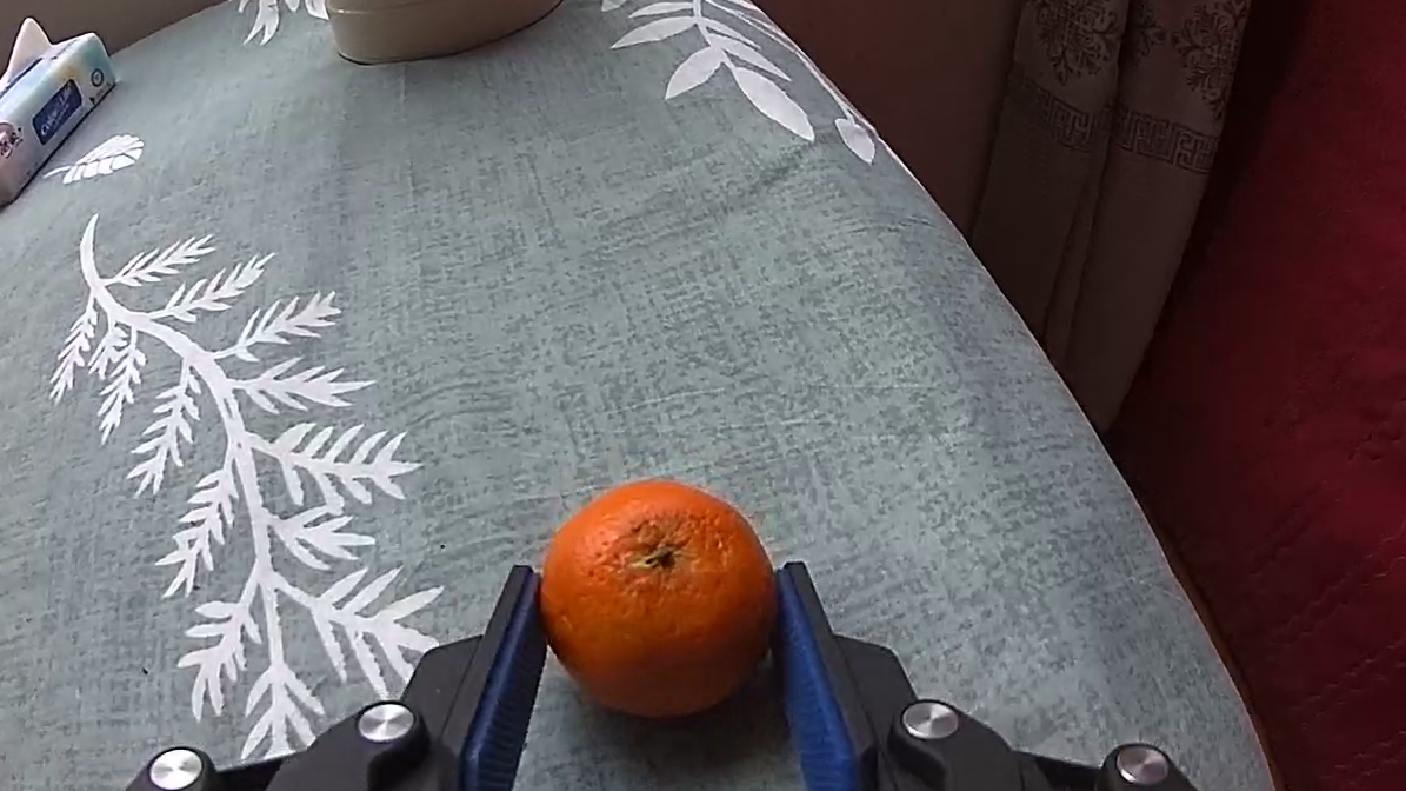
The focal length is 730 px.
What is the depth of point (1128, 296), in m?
0.74
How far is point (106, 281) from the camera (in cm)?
21.6
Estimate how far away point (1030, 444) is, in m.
0.14
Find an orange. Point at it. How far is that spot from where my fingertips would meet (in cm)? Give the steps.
Where the fingertips would meet: at (665, 599), depth: about 12.9 cm
Orange: at (657, 615), depth: about 10.0 cm
Ahead = object depth - fingertip depth = 10.0 - 12.9 = -2.9 cm
Right of the fingertips: about -0.1 cm
Down from the fingertips: about -0.6 cm
Total distance = sqrt(ahead^2 + right^2 + down^2) = sqrt((-2.9)^2 + (-0.1)^2 + (-0.6)^2) = 3.0 cm
